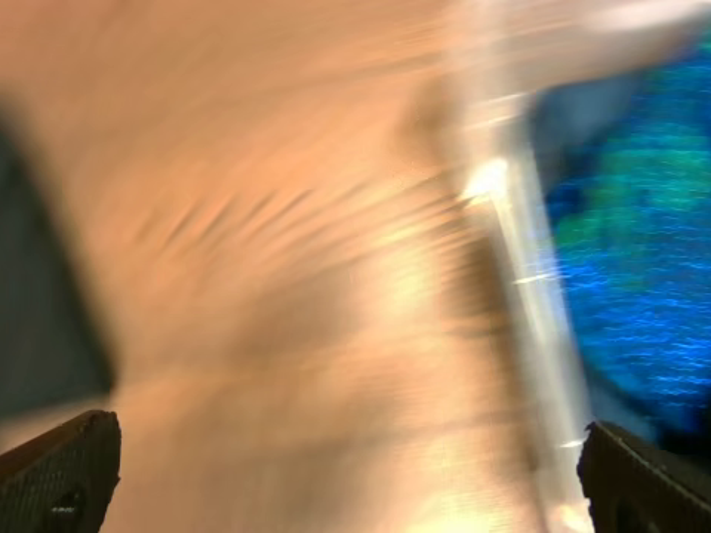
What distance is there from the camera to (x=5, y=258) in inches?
13.61

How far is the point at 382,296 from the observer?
0.365 m

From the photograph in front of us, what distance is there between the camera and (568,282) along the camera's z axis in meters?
0.360

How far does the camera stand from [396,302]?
365 mm

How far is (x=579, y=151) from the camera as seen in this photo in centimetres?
36.3

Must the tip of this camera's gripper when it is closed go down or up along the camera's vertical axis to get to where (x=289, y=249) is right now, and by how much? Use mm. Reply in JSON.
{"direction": "up", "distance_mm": 47}

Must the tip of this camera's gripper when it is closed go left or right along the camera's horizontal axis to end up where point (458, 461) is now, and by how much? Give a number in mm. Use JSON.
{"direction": "right", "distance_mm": 79}

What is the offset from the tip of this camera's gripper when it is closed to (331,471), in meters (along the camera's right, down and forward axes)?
(-0.016, 0.118, 0.260)

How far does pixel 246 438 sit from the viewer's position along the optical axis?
14.04 inches

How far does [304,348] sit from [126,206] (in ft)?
0.580

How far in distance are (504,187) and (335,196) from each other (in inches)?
5.12

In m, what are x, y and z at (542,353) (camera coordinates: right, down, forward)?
(0.140, 0.065, 0.360)

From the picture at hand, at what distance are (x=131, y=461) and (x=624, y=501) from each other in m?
0.363

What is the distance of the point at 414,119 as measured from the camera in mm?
376

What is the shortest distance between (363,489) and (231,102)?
0.312 metres

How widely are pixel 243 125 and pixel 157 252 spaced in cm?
11.9

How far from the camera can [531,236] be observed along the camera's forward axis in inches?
14.48

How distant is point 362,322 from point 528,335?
4.92 inches

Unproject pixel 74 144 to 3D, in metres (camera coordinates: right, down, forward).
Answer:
(-0.221, -0.096, 0.374)

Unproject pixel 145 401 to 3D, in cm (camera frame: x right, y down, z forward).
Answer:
(-15.8, 10.2, 35.9)

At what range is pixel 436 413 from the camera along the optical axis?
14.13 inches

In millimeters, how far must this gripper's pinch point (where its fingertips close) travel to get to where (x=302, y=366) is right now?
272
